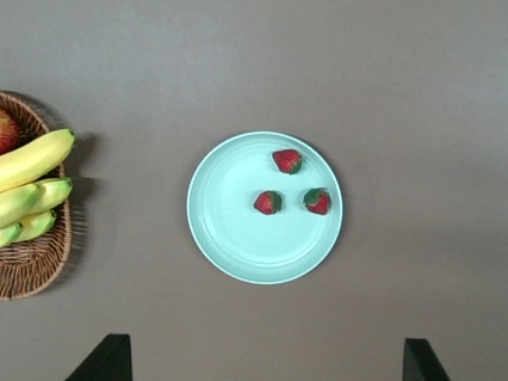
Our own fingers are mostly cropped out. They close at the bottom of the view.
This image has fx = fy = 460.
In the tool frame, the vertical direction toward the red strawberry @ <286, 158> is up.
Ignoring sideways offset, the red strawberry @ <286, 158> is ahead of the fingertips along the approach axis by 41.8 centimeters.
